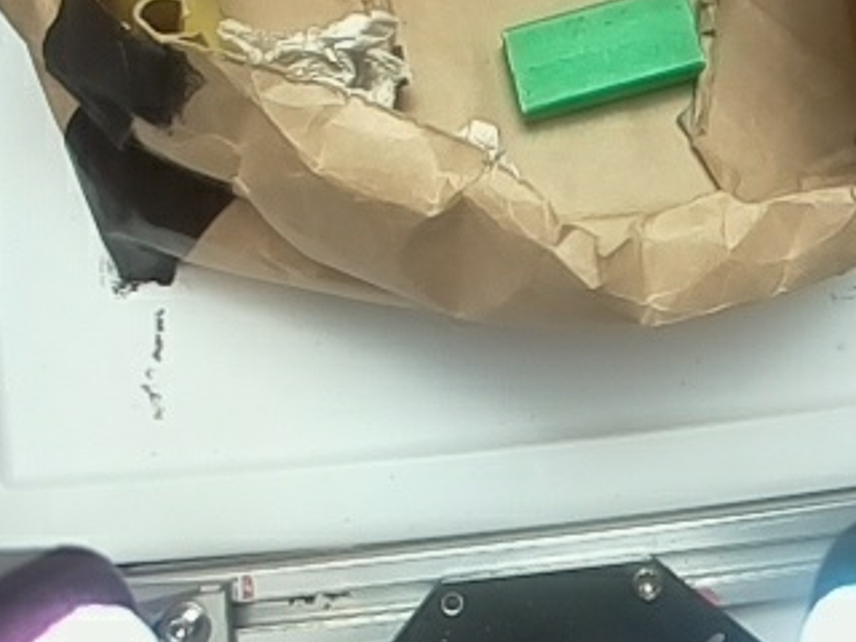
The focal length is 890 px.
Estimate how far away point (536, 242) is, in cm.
17.5
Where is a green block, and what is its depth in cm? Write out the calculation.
Position in the image: (600, 49)
Endpoints: (509, 76), (696, 29)
Apparent size = √((696 - 509)² + (76 - 29)²) = 193 px
True size ≈ 6.2 cm
Distance from the camera = focal length × true size / apparent size = 890 × 6.2 / 193 = 28.6 cm
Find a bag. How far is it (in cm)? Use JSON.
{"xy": [520, 239], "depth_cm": 17.7}
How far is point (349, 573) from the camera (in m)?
0.286
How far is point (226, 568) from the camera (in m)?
0.289
